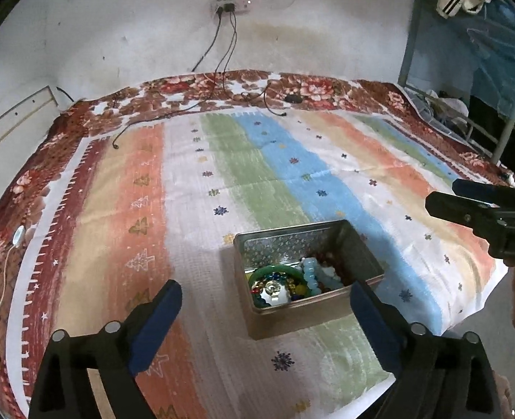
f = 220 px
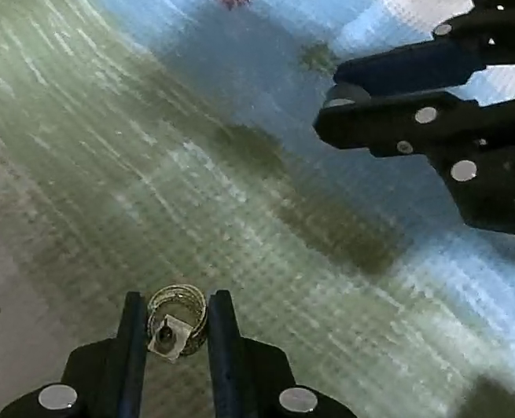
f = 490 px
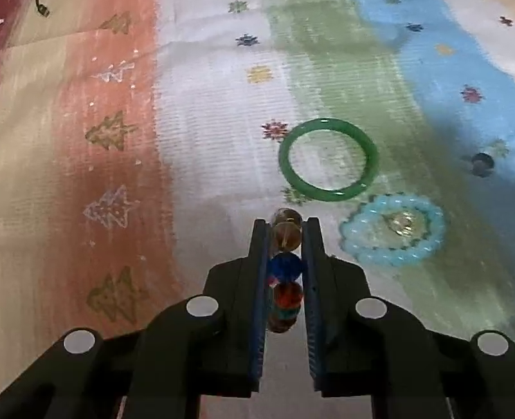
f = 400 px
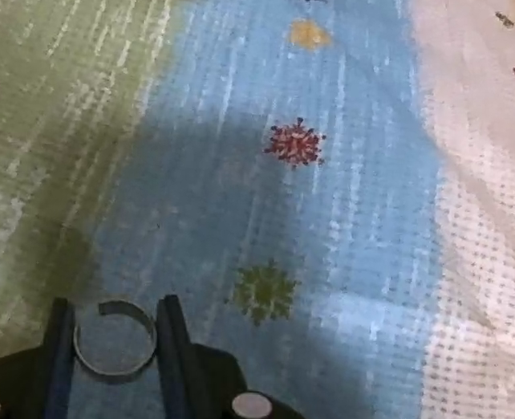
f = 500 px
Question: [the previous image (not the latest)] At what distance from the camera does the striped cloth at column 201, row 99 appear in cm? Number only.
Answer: 31.4

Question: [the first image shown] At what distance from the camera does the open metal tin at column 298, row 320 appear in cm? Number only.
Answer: 18.7

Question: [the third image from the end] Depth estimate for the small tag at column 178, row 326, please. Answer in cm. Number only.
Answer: 12.1

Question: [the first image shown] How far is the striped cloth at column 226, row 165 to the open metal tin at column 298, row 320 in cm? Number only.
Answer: 34.6

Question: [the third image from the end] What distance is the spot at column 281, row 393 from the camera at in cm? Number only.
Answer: 8.0

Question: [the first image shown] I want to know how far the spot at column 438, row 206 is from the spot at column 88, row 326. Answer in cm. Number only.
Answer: 36.1

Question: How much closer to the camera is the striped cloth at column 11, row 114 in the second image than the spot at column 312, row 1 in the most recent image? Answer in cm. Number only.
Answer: 5.4

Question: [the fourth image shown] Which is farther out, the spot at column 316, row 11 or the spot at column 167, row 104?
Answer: spot at column 316, row 11

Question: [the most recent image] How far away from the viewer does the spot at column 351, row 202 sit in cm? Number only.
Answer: 17.6

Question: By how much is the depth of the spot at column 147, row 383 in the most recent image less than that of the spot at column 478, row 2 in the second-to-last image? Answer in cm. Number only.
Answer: 26.8

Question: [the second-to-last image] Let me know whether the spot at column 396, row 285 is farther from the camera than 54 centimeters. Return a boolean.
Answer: False

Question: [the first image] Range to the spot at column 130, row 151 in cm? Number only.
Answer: 49.3

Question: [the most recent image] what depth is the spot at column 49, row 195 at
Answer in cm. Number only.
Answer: 15.1

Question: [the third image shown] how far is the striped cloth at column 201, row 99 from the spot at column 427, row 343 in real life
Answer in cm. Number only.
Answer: 28.4

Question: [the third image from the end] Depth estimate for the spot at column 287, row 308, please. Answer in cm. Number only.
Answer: 16.0

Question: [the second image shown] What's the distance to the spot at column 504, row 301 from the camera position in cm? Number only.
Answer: 17.2

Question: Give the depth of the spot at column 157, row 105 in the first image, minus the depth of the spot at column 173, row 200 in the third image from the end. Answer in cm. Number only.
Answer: 56.1

